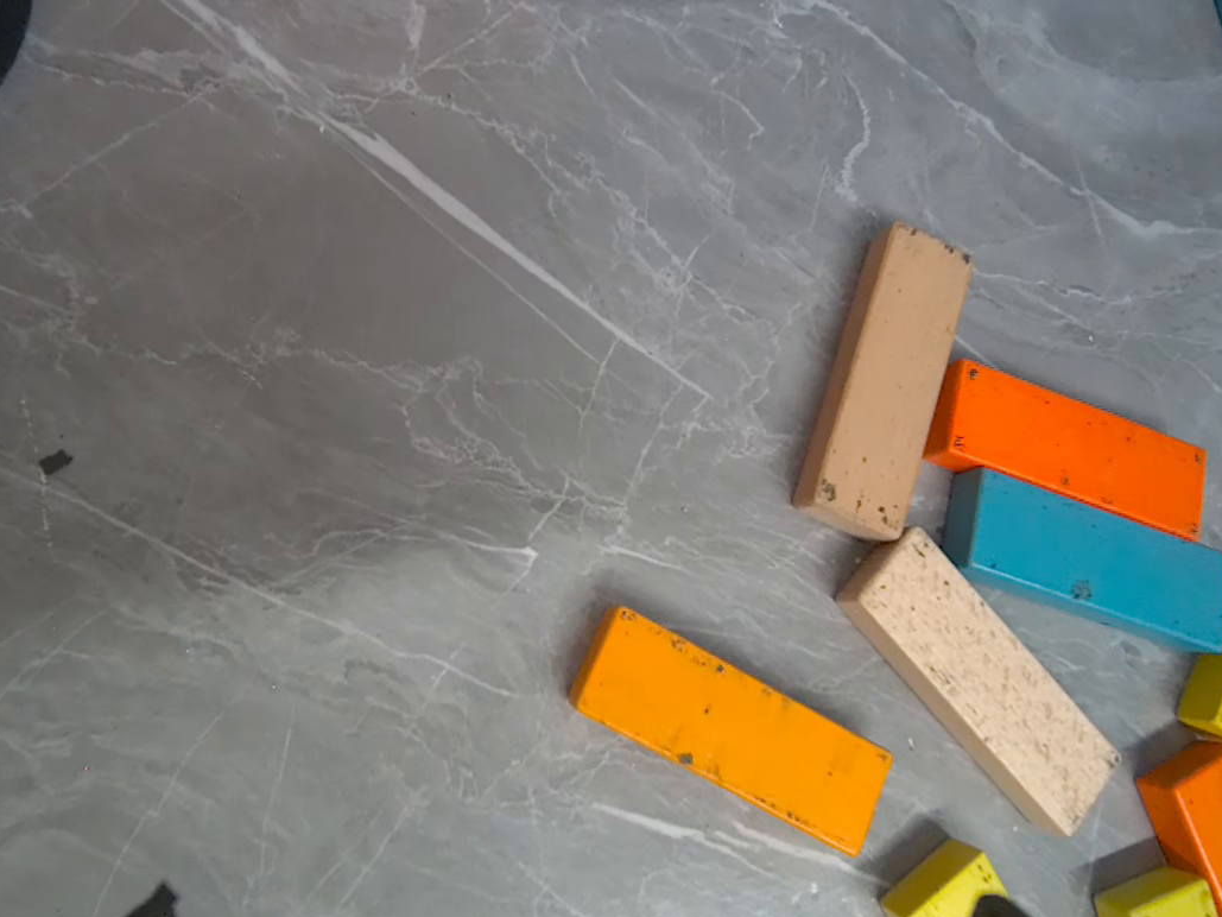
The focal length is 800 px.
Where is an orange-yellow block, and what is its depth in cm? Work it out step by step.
Position in the image: (656, 689)
Endpoints: (589, 652), (877, 805)
Span in pixels = √((877 − 589)² + (805 − 652)²) = 326 px
Real span ≈ 8.7 cm
Distance from the camera = focal length × real span ÷ span in pixels = 800 × 8.7 ÷ 326 = 21.3 cm
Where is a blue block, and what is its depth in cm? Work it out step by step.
Position in the image: (1027, 541)
Endpoints: (1072, 611), (1105, 512)
Span in pixels = √((1105 − 1072)² + (611 − 512)²) = 104 px
Real span ≈ 3.1 cm
Distance from the camera = focal length × real span ÷ span in pixels = 800 × 3.1 ÷ 104 = 23.8 cm
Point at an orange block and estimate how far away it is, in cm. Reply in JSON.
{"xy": [1202, 792], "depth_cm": 23.5}
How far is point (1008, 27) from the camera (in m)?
0.280
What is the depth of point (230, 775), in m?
0.199
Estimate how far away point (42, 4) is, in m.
0.218
